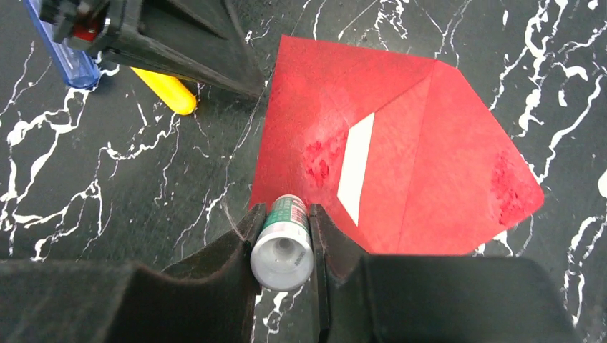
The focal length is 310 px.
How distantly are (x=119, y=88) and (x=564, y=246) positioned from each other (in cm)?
34.0

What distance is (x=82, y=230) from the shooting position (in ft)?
0.75

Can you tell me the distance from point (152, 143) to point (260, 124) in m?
0.08

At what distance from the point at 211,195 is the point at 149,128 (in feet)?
0.22

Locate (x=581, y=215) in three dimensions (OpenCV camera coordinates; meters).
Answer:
(0.194, 0.029, 0.215)

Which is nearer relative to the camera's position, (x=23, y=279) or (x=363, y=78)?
(x=23, y=279)

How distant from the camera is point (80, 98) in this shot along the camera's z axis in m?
0.23

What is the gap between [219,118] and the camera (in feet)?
0.74

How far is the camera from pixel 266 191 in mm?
222

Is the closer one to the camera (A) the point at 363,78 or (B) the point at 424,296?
(B) the point at 424,296

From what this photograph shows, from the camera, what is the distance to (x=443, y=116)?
0.714 feet

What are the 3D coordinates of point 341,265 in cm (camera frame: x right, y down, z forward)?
(0.9, 2.2, 7.5)

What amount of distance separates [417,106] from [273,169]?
0.11 meters

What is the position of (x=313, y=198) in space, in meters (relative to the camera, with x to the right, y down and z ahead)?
(0.006, 0.017, 0.219)

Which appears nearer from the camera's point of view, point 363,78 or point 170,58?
point 170,58

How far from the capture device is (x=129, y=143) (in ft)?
0.75

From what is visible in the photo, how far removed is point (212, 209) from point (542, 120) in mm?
242

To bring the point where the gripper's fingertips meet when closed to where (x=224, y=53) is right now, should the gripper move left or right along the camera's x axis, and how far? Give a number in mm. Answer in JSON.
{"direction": "left", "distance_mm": 34}

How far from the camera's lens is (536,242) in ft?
0.71

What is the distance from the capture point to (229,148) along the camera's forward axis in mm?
225

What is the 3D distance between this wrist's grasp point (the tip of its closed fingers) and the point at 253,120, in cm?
9.8

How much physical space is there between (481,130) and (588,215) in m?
0.10

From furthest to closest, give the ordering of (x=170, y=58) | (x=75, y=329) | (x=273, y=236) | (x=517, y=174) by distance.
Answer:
(x=517, y=174) → (x=170, y=58) → (x=273, y=236) → (x=75, y=329)

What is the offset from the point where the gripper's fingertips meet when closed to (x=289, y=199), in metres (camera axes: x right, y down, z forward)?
(0.001, -0.005, 0.005)

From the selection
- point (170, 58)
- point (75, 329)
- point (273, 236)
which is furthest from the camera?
point (170, 58)

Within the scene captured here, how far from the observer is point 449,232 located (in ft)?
0.71

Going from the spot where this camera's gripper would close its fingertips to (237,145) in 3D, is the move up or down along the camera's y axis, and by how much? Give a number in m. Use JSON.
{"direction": "up", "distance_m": 0.039}
